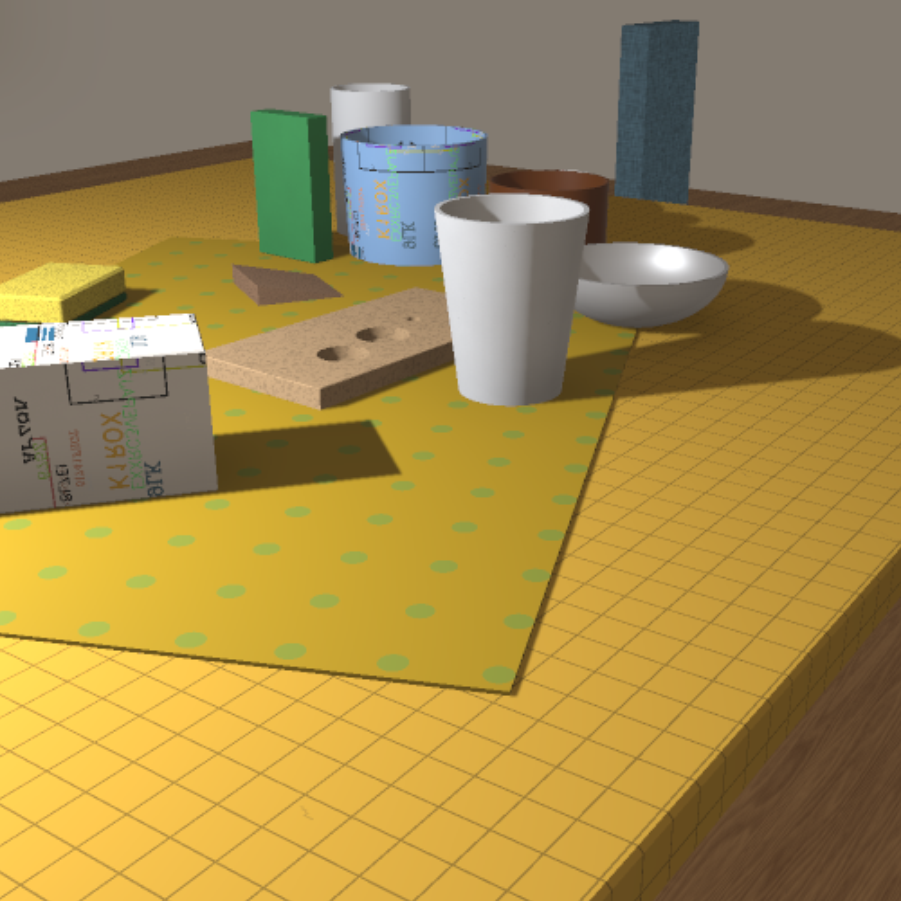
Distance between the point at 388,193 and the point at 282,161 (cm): 9
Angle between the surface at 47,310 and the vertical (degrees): 1
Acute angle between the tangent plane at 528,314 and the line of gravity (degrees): 7
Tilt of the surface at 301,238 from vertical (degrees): 0
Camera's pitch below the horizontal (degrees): 22
